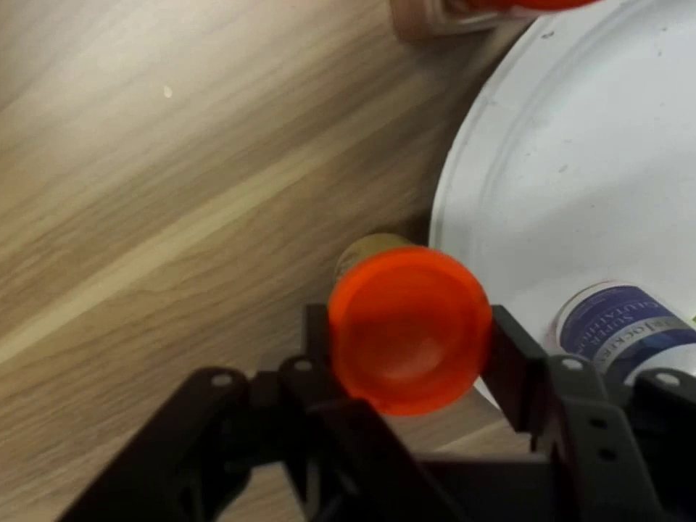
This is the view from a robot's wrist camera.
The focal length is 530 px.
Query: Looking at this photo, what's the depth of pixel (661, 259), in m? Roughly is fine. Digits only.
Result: 0.24
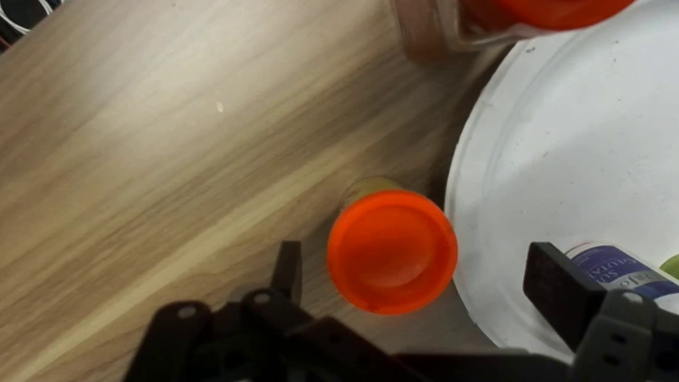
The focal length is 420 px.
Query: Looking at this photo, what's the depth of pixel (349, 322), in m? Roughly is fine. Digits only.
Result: 0.23
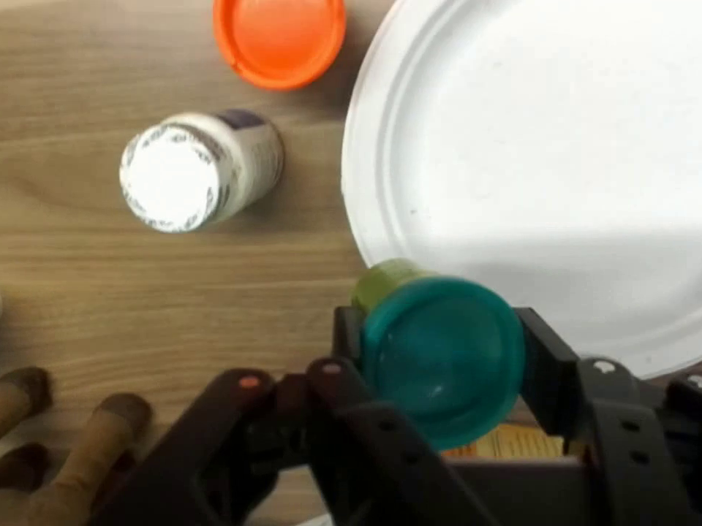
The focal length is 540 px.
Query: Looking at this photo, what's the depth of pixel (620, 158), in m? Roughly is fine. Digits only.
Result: 0.25
